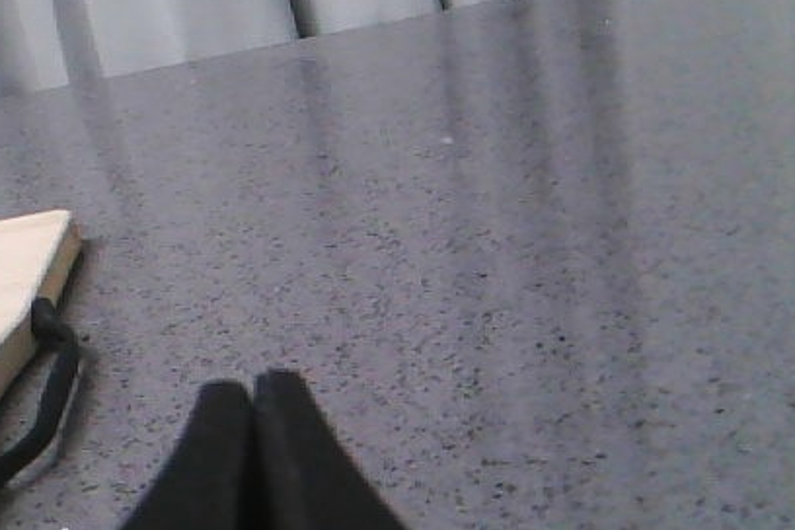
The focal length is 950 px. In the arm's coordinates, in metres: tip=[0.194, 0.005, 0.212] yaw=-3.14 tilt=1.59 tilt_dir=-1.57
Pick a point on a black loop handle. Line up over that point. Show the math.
Black loop handle: at (14, 425)
Where the gripper would land: below the picture
Offset right in the picture ≈ -0.103 m
Offset up in the picture ≈ 0.170 m
Picture right, in the arm's axes = (cos(yaw), sin(yaw)) = (cos(-3.14), sin(-3.14)) = (-1.000, -0.002)
Picture up, in the arm's axes = (-sin(yaw), cos(yaw)) = (0.002, -1.000)
Move = offset right * picture right + offset up * picture up = -0.103 * (-1.000, -0.002) + 0.170 * (0.002, -1.000) = (0.103, -0.170) m
Goal = tip + move = (0.194, 0.005) + (0.103, -0.170) = (0.297, -0.165) m
Length of the move = sqrt(0.103^2 + (-0.170)^2) = 0.199 m
Already lined up (within 0.02 m)? 0.199 >= 0.02, so no
